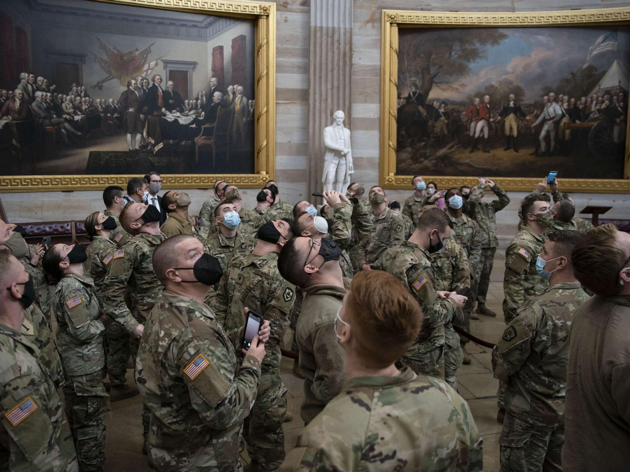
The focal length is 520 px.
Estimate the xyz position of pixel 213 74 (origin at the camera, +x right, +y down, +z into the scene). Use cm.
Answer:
(-228, -364, 1166)

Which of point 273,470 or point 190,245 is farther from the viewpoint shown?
point 273,470

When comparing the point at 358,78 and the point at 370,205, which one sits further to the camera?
the point at 358,78

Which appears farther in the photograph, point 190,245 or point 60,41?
point 60,41

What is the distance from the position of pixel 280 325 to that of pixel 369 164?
372 inches

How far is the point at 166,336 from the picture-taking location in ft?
7.65

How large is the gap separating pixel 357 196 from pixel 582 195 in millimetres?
6533

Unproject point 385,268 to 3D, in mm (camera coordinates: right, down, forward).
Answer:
(570, 263, 4190)

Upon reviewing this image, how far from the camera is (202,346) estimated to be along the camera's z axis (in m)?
2.30

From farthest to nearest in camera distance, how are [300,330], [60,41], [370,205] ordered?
[60,41] > [370,205] > [300,330]

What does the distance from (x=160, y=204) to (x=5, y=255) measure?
215 inches

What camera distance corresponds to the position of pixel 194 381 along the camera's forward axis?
7.33 ft

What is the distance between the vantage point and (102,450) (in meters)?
3.77

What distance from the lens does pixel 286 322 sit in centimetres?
373

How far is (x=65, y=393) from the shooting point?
375 centimetres

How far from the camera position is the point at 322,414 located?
1575 millimetres

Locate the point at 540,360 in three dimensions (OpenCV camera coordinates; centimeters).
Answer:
(132, 73, 302)

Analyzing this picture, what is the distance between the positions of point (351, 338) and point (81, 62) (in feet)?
35.4

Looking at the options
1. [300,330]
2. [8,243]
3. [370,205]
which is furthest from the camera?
[370,205]

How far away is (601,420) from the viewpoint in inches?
82.8

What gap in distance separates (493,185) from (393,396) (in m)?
7.45

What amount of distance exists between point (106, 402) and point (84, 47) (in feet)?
29.2

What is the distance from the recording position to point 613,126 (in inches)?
502
